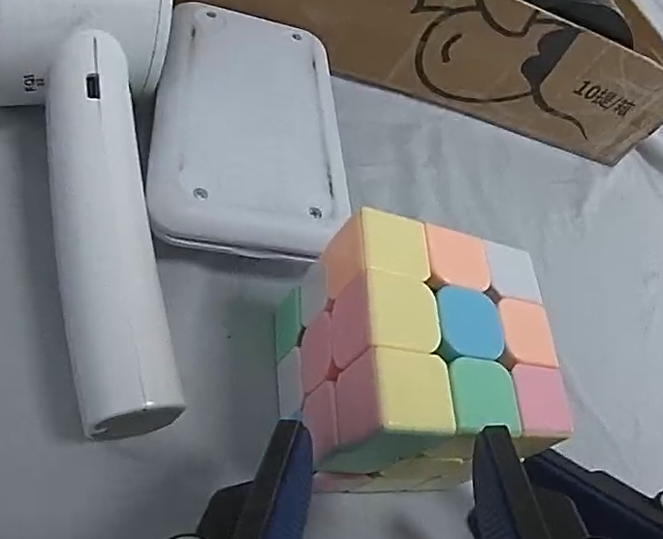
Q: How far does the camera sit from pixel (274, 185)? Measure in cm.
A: Close to 18.4 centimetres.
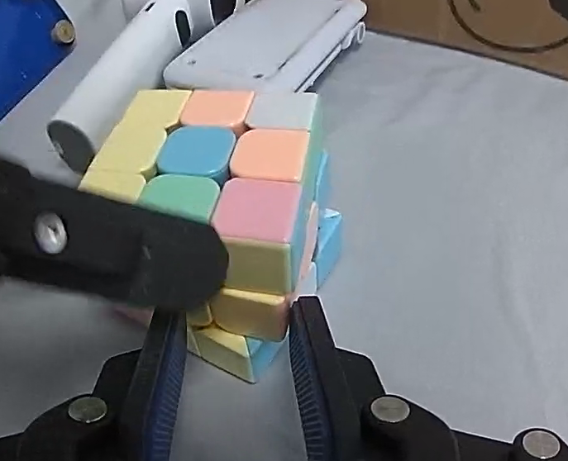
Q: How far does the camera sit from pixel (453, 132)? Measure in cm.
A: Close to 21.9 centimetres.
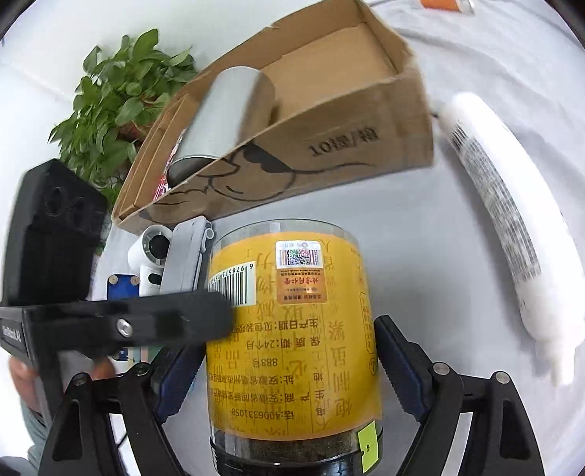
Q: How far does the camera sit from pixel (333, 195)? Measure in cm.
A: Close to 20.0 centimetres.
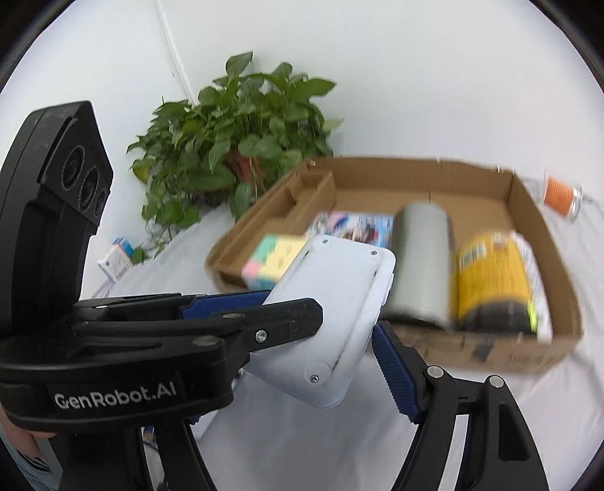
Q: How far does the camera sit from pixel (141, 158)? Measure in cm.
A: Close to 54.0 centimetres.
